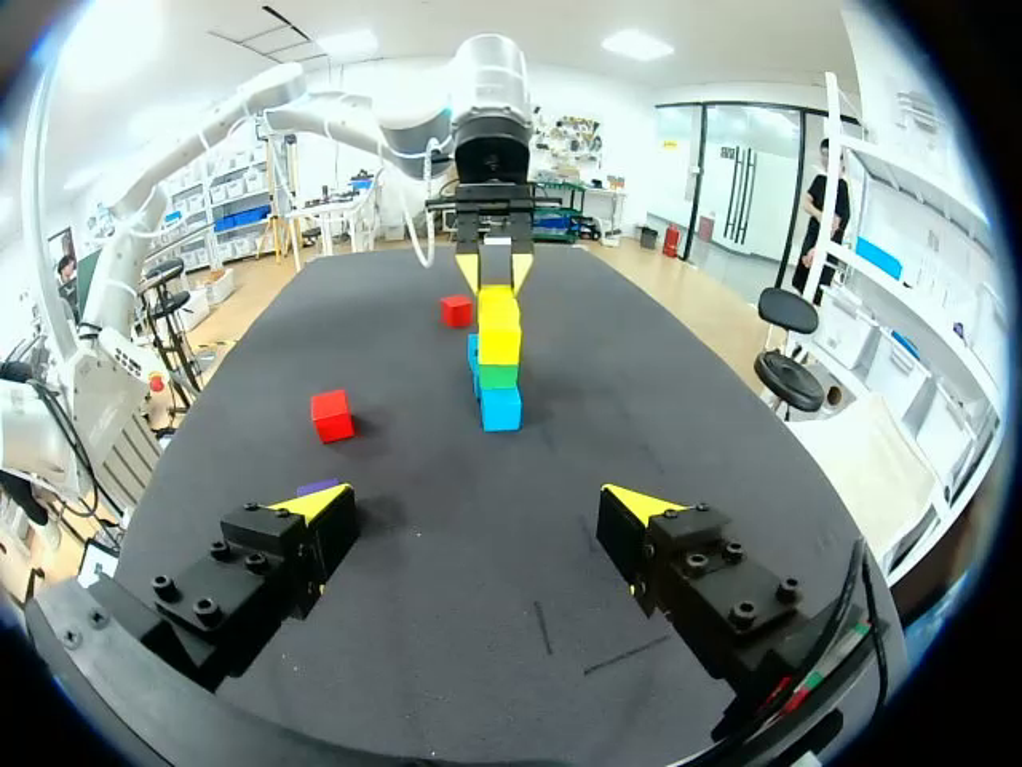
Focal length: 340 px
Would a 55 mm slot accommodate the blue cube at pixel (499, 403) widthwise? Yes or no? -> Yes
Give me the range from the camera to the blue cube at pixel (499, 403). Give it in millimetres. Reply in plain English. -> I'd estimate 271 mm.
